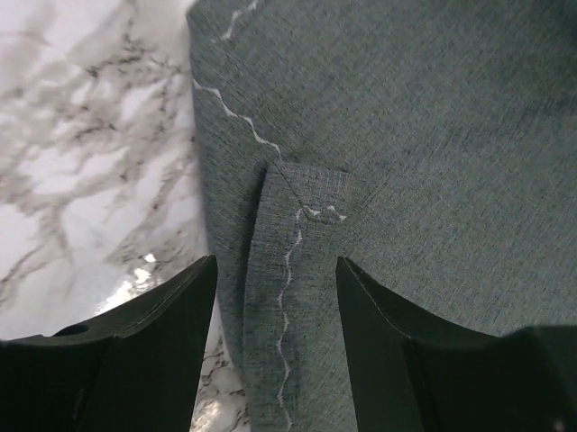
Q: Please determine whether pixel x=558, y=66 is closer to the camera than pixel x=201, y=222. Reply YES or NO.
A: NO
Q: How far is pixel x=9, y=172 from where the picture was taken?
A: 0.171 metres
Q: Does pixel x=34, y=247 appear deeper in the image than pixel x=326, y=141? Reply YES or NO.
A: NO
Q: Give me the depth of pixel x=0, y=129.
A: 0.170 metres
